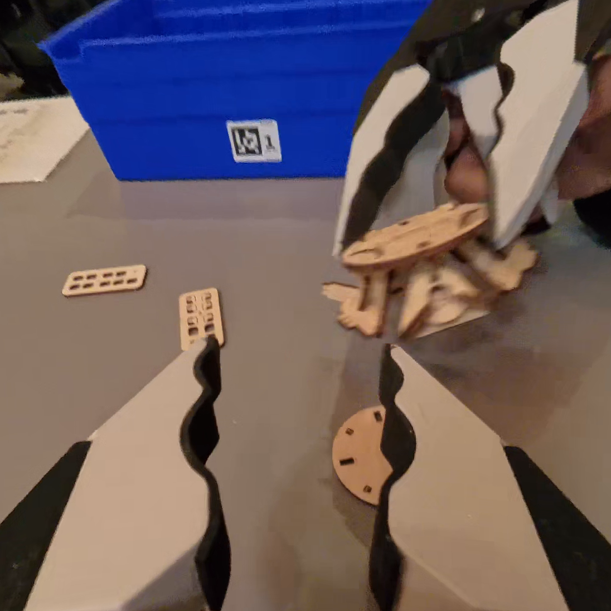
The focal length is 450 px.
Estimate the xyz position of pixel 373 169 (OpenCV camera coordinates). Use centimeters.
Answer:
(2.8, -5.1, 19.7)

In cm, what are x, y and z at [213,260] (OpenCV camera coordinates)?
(-6.5, -2.6, 32.9)

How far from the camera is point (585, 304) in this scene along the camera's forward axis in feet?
0.865

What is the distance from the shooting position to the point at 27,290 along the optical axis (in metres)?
0.319

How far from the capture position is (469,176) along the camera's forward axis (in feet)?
0.804

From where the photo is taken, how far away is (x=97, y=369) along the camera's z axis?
10.04 inches

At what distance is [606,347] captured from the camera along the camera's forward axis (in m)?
0.237

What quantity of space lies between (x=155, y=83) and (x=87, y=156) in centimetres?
15.6

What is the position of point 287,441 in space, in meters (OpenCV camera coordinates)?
(-0.008, 0.068, 0.207)

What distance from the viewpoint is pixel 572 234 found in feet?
1.037

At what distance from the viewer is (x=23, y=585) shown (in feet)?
0.193

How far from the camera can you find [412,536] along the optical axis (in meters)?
0.067

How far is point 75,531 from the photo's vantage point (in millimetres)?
68
